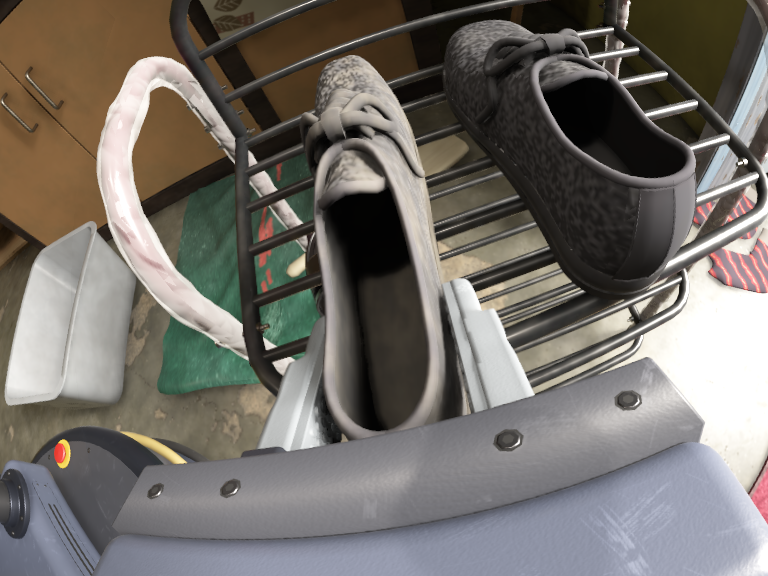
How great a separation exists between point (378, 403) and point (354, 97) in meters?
0.122

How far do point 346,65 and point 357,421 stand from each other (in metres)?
0.208

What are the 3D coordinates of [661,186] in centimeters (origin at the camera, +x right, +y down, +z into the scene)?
(11.3, -4.1, 13.2)

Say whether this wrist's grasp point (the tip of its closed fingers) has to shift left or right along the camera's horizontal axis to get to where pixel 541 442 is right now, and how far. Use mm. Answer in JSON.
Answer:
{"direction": "right", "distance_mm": 19}

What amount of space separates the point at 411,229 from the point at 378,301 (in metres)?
0.055

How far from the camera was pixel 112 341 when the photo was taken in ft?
2.571

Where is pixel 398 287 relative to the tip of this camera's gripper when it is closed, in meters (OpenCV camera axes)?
(0.002, -0.013, 0.020)

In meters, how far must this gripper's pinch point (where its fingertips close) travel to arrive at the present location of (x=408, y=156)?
0.068

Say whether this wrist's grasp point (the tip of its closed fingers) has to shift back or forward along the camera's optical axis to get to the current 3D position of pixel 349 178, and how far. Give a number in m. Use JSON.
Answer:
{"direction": "back", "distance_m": 0.030}

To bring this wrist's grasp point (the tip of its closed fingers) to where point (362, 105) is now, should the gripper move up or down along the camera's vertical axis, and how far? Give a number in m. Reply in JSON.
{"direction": "up", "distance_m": 0.086}

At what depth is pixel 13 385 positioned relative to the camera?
0.663m

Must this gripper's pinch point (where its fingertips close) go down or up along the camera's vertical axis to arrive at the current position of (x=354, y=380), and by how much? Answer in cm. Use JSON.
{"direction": "down", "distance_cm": 2.0}

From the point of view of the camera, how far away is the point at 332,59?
31.18 inches

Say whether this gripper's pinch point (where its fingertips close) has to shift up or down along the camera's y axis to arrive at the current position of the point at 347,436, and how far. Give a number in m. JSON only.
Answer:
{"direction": "down", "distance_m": 0.024}

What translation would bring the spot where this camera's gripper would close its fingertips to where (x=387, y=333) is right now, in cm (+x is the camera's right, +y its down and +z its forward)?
(-0.3, 0.7, 1.1)

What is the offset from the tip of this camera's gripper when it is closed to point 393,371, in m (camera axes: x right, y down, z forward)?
(-0.001, 0.021, 0.003)

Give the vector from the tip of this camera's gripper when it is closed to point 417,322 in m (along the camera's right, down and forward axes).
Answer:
(0.009, 0.002, 0.010)

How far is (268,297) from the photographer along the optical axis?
10.42 inches

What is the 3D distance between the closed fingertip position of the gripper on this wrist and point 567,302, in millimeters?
114

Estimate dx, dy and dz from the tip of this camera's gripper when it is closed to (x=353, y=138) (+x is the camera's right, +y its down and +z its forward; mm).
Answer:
(-16, -68, -15)
